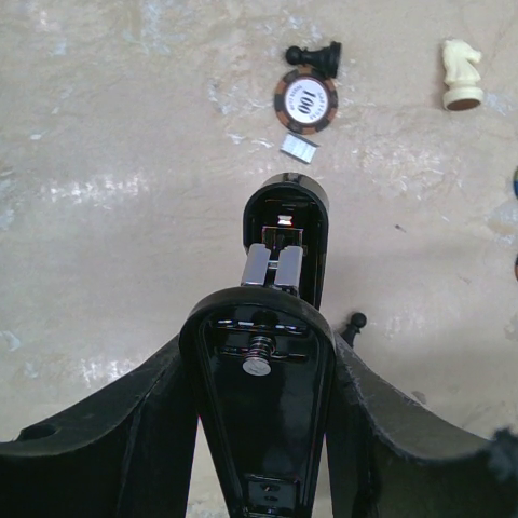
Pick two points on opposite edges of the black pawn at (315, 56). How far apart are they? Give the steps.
Physical span: about 3.1 cm
Endpoints: (286, 51), (338, 60)
Span in pixels = sqrt((338 - 286)^2 + (60 - 51)^2) = 53 px
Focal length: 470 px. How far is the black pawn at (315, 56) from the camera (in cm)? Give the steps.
Distance = focal length * physical span / span in pixels = 470 * 3.1 / 53 = 27.5 cm
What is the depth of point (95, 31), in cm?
26.1
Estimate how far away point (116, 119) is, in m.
0.27
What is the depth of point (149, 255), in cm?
28.7
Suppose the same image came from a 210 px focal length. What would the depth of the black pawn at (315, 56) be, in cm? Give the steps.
Distance = focal length * physical span / span in pixels = 210 * 3.1 / 53 = 12.3 cm
